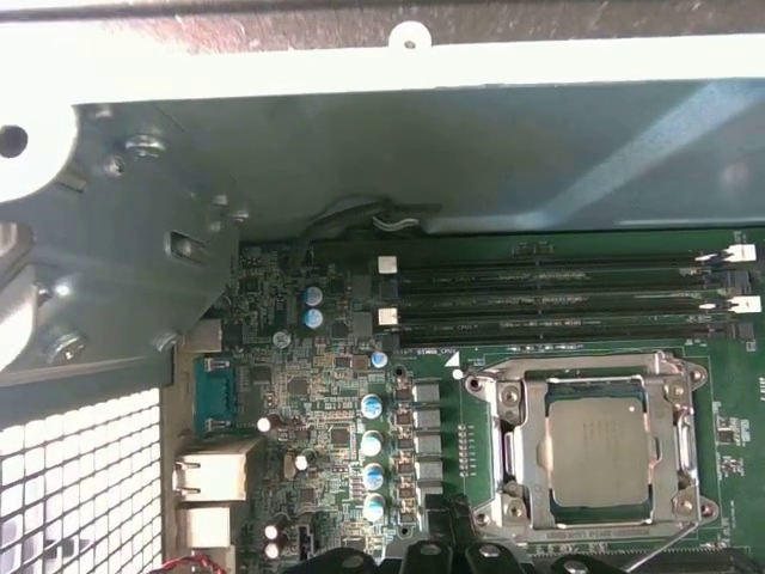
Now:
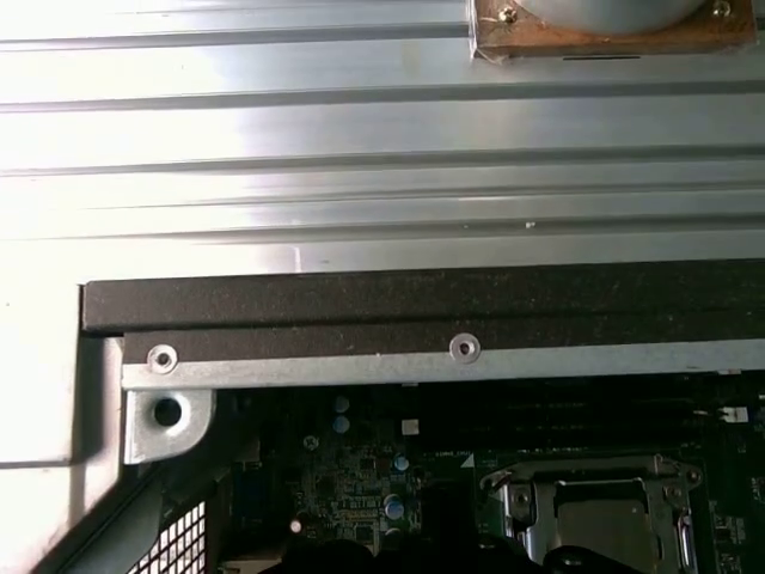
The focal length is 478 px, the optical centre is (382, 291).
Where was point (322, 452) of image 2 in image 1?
[293, 350]
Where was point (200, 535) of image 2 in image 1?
[153, 423]
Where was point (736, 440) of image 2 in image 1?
[747, 333]
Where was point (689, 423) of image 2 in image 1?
[694, 319]
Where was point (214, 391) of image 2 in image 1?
[75, 109]
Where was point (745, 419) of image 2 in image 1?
[757, 308]
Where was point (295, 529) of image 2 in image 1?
[263, 427]
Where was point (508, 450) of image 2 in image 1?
[497, 347]
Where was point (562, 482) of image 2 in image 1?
[554, 380]
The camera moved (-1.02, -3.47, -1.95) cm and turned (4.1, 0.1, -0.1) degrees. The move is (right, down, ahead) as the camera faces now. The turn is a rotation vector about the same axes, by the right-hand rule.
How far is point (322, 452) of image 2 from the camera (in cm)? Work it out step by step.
In image 1: (293, 350)
Lens distortion: small
With the camera's turn undone = (293, 350) rotated by (-4.1, -0.1, 0.1) degrees = (291, 385)
Parallax in y = 385 - 452 = -67 px
Pixels from centre = 385 - 291 = 94 px
Depth = (focal length * move down - pixels from centre * move ahead) / parallax = (478 * (-3.47) - 94 * (-1.95)) / (-67) = (-1658.66 - (-183.3)) / (-67) = -1475.36 / (-67) = 22.0 cm
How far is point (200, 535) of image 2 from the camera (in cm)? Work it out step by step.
In image 1: (153, 423)
Lens distortion: small
With the camera's turn undone = (153, 423) rotated by (-4.1, -0.1, 0.1) degrees = (146, 460)
Parallax in y = 460 - 535 = -75 px
Pixels from centre = 460 - 291 = 169 px
Depth = (focal length * move down - pixels from centre * move ahead) / parallax = (478 * (-3.47) - 169 * (-1.95)) / (-75) = (-1658.66 - (-329.55)) / (-75) = -1329.11 / (-75) = 17.7 cm
